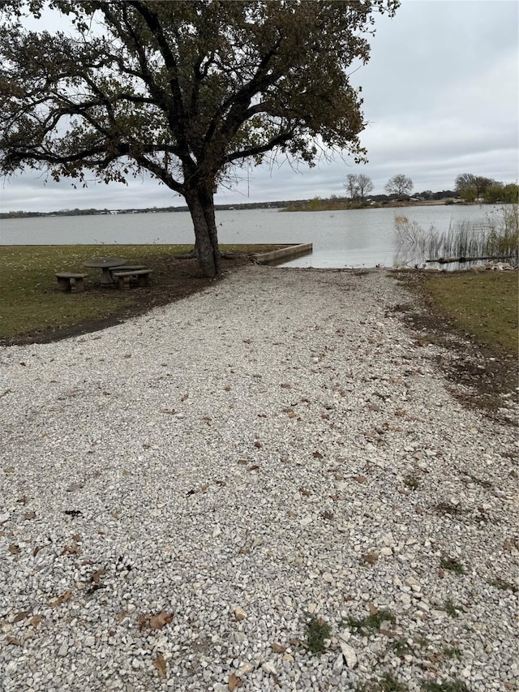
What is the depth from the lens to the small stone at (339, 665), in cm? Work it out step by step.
Edge pixels: (342, 654), (334, 673)
Physical size across the line of sight ≈ 9.8 cm
Size in pixels = √((342 − 334)² + (673 − 654)²) = 21 px
Focal length ≈ 470 px
Depth = focal length × physical size / size in pixels = 470 × 9.8 / 21 = 219.3 cm
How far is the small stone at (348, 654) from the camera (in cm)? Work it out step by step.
Edge pixels: (345, 642), (352, 668)
Physical size across the line of sight ≈ 13.3 cm
Size in pixels = √((352 − 345)² + (668 − 642)²) = 27 px
Depth = focal length × physical size / size in pixels = 470 × 13.3 / 27 = 231.5 cm
